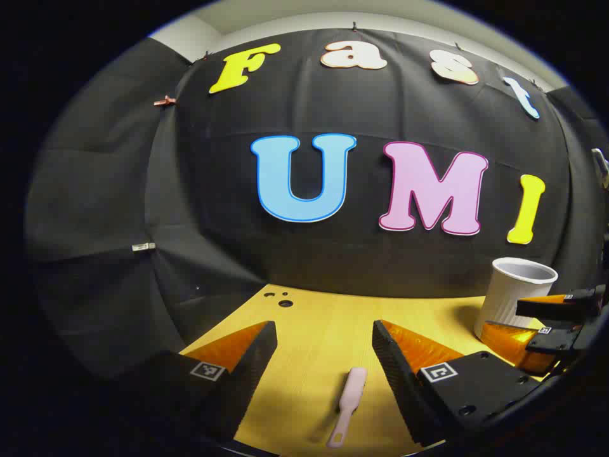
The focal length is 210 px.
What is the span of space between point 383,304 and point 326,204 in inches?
17.43

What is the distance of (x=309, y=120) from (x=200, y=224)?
63.4 centimetres

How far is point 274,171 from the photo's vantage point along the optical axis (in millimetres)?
654

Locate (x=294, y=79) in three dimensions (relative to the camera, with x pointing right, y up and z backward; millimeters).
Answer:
(-56, 656, -585)

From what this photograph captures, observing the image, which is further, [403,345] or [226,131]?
[226,131]

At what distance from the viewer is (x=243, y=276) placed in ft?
2.560

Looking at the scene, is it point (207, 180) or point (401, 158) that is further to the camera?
point (207, 180)

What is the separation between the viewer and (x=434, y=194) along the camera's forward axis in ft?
1.734

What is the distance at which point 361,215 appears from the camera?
0.615 meters

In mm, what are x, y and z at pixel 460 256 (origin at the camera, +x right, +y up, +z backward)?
(531, -109, -539)

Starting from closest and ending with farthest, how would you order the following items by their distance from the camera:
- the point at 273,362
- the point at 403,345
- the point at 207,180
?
the point at 403,345, the point at 273,362, the point at 207,180

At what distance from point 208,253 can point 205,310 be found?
26.6 centimetres

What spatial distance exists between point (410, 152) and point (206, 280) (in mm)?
933

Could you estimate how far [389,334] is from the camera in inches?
4.51

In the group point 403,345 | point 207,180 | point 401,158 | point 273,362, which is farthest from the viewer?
point 207,180

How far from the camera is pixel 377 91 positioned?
0.516 meters

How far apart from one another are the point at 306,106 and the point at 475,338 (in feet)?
3.329

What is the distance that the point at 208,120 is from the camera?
2.345 feet

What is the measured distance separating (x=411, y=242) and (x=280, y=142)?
22.68 inches

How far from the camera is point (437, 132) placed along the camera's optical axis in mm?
490

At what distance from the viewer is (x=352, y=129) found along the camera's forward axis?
57.3 centimetres

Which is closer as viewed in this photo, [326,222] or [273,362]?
[273,362]

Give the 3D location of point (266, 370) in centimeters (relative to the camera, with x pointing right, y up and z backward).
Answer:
(-9.5, -36.2, -34.8)
